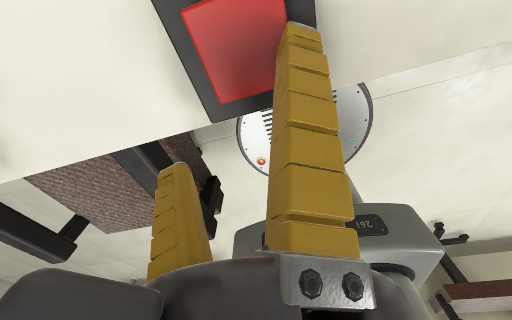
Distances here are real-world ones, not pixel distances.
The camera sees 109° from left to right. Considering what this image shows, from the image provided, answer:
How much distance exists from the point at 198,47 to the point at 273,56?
41mm

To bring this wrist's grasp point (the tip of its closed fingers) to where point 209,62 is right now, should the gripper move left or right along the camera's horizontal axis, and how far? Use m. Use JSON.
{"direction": "left", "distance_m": 0.029}

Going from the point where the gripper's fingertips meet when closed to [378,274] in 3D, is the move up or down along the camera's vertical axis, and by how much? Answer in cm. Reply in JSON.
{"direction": "down", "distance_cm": 3.6}

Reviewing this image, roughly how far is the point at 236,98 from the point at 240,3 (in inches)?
1.79

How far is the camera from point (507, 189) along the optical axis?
133.3 cm

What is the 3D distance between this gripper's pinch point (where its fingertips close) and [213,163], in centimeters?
110.3

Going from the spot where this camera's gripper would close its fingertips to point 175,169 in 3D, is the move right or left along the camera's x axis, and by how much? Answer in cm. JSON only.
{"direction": "left", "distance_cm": 6.3}

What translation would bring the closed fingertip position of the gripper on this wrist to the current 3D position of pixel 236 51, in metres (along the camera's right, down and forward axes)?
(-0.013, -0.050, -0.042)

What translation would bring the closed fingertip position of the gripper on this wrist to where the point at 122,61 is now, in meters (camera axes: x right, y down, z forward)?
(-0.107, -0.068, 0.002)

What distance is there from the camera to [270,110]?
71.5 centimetres

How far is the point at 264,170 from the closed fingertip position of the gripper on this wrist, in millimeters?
772

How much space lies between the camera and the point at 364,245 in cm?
24.4

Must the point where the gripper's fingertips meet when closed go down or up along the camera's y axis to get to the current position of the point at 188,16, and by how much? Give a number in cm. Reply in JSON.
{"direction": "up", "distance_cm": 6.1}

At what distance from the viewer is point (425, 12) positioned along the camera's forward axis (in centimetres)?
12.3

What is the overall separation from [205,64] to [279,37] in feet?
0.139

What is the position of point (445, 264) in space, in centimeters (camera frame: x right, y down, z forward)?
(157.6, 86.9, 152.6)

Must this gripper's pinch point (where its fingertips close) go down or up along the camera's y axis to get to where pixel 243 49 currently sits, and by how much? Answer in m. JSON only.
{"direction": "up", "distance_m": 0.050}

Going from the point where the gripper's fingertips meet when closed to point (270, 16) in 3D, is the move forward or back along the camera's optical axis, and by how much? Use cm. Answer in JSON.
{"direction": "back", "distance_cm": 5.1}

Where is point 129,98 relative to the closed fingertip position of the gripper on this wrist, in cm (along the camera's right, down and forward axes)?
(-11.4, -4.5, 2.0)

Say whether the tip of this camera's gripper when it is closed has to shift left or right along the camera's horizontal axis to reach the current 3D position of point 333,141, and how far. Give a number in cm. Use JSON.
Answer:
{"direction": "right", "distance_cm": 2.0}
